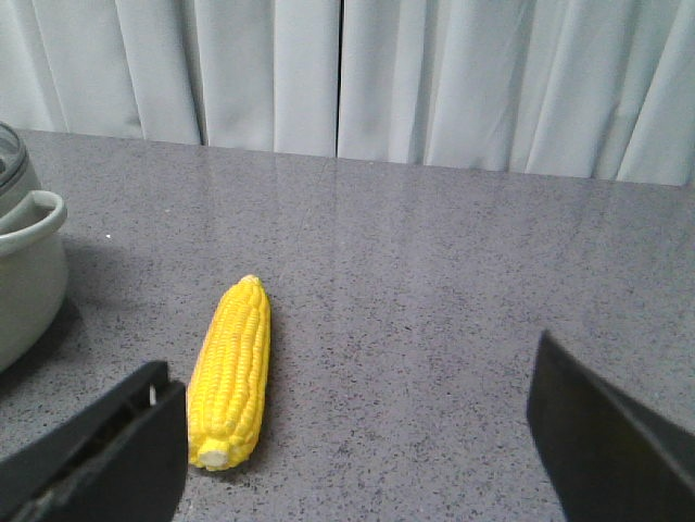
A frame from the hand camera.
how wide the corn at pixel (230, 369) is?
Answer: 4.8 centimeters
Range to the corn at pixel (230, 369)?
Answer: 34.3 centimeters
